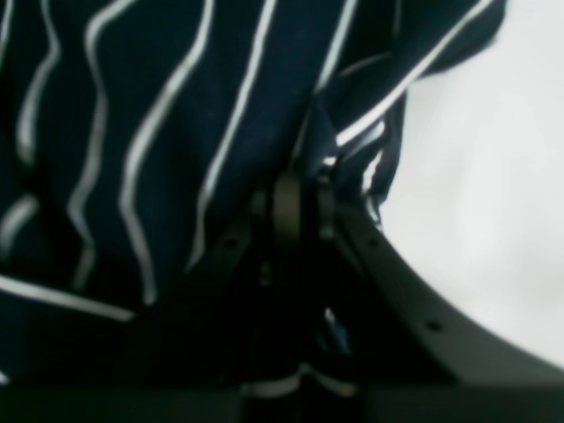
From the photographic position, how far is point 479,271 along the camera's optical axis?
0.156 metres

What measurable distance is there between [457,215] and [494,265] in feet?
0.103

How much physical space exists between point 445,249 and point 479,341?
0.115 metres

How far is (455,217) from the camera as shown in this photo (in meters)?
0.157

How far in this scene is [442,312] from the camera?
0.060 meters

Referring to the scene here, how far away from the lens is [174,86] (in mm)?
129

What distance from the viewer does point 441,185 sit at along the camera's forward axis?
15.8cm

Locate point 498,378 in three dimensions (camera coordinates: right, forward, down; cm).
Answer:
(3.3, 4.6, 2.5)

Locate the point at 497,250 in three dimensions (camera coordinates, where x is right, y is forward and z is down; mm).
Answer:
(110, 156, 20)

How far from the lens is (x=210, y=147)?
128 millimetres

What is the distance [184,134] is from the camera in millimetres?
129

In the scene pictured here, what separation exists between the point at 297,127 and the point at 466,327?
0.305 feet

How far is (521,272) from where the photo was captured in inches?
6.12

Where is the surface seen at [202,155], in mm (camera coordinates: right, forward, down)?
(-31, 129, -22)

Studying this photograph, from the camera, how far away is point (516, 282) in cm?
15.5

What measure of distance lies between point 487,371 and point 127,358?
5.8 centimetres

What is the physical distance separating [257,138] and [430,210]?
0.095 meters
